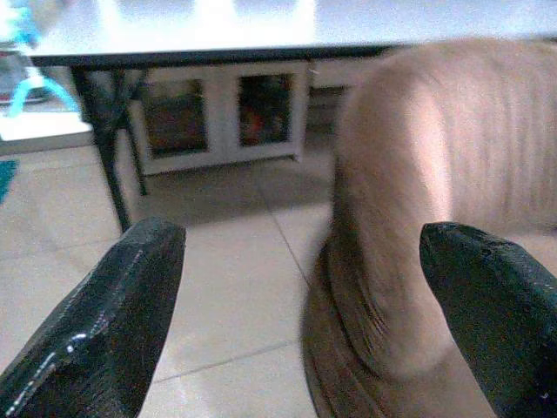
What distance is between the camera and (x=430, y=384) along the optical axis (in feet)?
1.579

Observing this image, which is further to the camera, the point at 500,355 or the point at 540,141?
the point at 540,141

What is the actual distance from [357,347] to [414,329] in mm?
130

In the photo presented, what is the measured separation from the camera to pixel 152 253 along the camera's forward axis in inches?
2.95

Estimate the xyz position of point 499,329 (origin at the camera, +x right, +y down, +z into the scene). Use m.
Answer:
(0.044, 0.025, 0.070)

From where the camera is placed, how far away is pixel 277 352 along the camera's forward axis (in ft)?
2.909

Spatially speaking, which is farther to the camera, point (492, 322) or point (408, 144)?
point (408, 144)

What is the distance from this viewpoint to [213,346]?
89.5cm

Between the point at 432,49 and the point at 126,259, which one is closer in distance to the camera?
the point at 126,259

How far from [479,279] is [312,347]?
2.194 feet

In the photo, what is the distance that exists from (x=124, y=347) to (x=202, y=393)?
861mm

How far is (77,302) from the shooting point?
6.1cm

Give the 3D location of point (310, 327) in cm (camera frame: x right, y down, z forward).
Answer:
(6.4, 24.6, 71.2)

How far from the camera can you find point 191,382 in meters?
0.826

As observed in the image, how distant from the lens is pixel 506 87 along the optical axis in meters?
0.616

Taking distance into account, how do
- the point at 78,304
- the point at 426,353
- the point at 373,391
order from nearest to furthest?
the point at 78,304
the point at 426,353
the point at 373,391

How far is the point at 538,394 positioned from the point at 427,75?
575mm

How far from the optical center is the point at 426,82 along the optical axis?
0.545 m

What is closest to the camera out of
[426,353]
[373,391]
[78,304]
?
[78,304]

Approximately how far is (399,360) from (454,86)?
428 millimetres

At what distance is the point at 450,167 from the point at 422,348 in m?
0.310

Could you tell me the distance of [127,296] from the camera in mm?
64

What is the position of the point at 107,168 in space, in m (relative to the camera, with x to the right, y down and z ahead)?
(-0.338, -0.072, 0.701)
